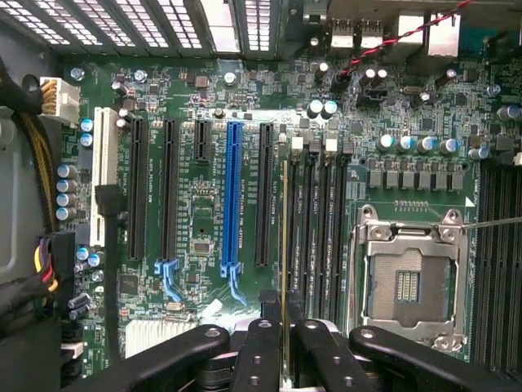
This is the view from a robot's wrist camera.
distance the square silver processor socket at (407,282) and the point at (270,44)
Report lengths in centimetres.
17.1 cm
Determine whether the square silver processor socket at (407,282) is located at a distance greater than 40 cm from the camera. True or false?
False
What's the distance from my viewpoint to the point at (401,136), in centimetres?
20.7 cm
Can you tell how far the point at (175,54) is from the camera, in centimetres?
20.4 cm
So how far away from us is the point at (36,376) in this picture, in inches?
6.7 in
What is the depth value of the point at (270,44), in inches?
7.3 in
